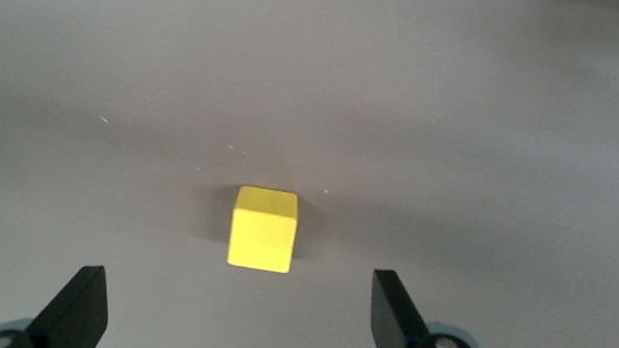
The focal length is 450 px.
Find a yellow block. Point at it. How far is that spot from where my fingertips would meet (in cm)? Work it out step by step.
Where the fingertips would meet: pixel (243, 280), depth: about 16.4 cm
Yellow block: pixel (266, 213), depth: about 34.9 cm
Ahead = object depth - fingertip depth = 34.9 - 16.4 = 18.5 cm
Right of the fingertips: about 0.5 cm
Down from the fingertips: about 1.6 cm
Straight-line distance = sqrt(ahead^2 + right^2 + down^2) = sqrt(18.5^2 + 0.5^2 + 1.6^2) = 18.6 cm
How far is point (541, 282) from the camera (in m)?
0.404
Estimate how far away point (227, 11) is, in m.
0.360
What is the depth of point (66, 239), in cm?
41.8
